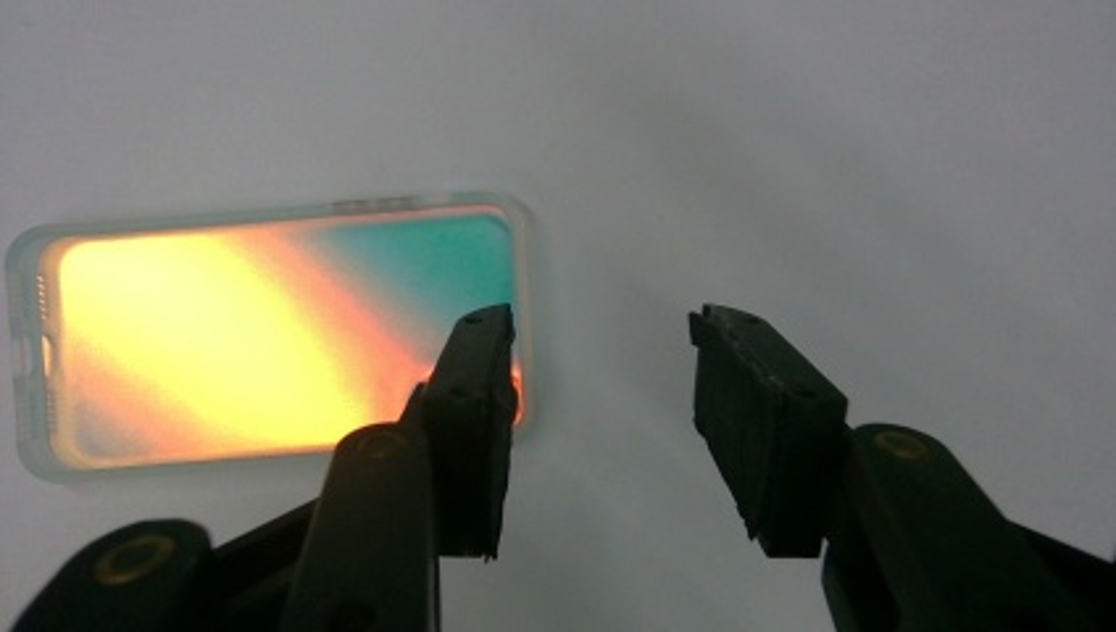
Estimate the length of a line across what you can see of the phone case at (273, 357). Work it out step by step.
True span ≈ 7.3 cm
Edge pixels: (261, 211), (281, 455)
Span in pixels = √((281 − 261)² + (455 − 211)²) = 245 px
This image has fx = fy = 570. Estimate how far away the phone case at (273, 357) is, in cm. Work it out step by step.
Distance = focal length × true span / span in pixels = 570 × 7.3 / 245 = 17.0 cm
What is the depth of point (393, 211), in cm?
17.2
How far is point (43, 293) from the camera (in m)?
0.17
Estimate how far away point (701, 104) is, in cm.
17.4
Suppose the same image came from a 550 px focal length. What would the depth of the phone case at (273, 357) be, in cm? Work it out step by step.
Distance = focal length × true span / span in pixels = 550 × 7.3 / 245 = 16.4 cm
